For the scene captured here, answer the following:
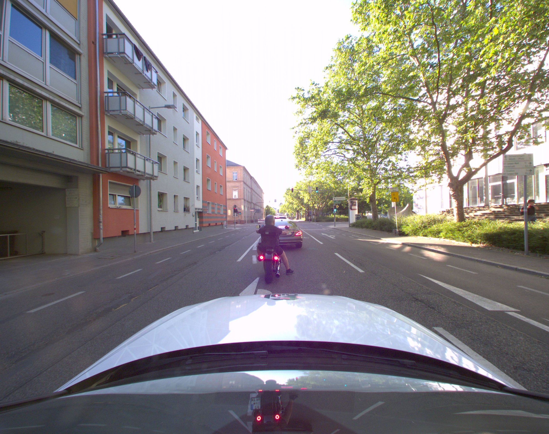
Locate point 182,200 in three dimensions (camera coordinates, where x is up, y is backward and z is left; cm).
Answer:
(134, -1775, 830)

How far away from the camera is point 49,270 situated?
644 centimetres

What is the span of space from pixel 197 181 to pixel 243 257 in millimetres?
15729

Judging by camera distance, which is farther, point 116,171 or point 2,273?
point 116,171

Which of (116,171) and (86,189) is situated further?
(116,171)

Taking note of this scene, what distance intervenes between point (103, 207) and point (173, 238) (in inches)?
237

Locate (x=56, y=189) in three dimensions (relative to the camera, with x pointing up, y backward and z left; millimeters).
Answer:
(1145, -9045, 9788)

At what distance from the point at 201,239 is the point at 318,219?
4256 cm

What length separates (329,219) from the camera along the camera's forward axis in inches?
2058

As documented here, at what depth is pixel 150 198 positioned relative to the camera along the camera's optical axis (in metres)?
13.1

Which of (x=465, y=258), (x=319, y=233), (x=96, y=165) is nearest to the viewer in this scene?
(x=465, y=258)

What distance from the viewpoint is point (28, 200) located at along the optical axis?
9.07 metres

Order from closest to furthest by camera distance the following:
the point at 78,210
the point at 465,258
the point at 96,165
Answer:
the point at 465,258 < the point at 78,210 < the point at 96,165

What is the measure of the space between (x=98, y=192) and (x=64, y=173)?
4.75 feet

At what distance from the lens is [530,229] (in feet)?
25.7

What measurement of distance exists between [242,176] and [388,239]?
4035 centimetres

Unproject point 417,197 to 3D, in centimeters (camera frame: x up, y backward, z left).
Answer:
(293, -3305, -2241)

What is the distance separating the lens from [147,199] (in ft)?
42.9

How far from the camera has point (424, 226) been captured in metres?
12.9

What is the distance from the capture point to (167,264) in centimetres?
718

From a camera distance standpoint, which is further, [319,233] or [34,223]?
[319,233]

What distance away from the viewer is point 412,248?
32.3 feet

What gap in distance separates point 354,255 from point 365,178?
1480cm
